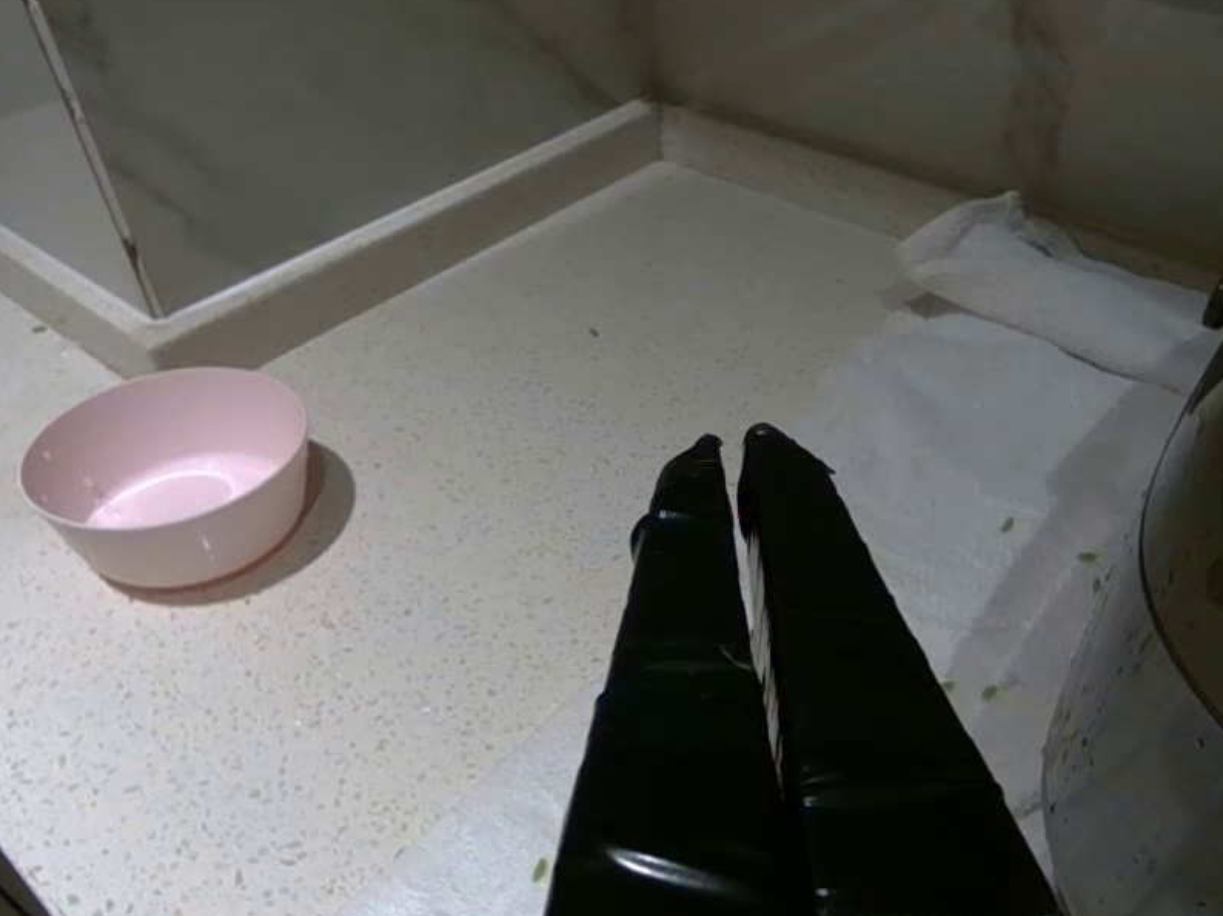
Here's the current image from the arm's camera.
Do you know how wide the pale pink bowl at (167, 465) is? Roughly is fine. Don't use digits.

One hundred seventeen millimetres

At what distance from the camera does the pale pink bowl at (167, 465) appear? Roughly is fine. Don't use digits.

Four hundred eighty-five millimetres

